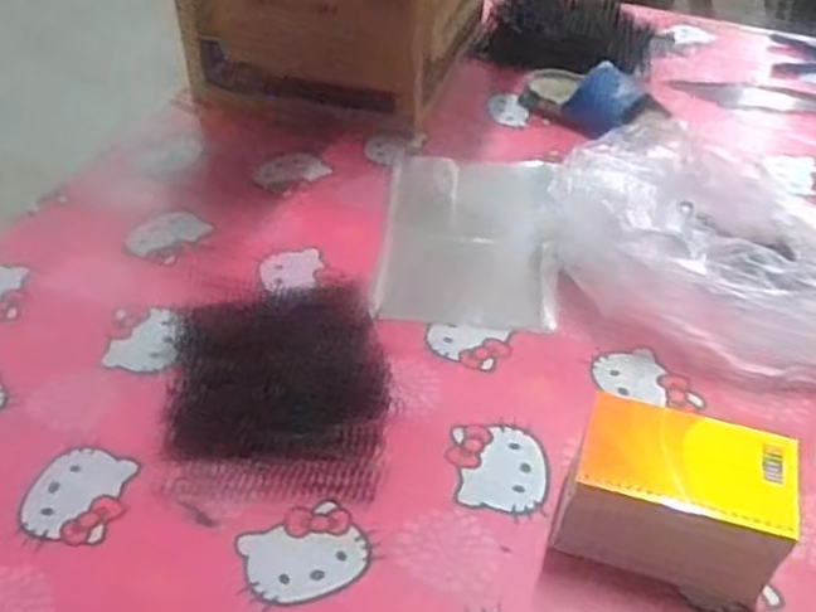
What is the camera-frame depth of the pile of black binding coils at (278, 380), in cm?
68.7
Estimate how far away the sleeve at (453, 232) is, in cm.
84.0
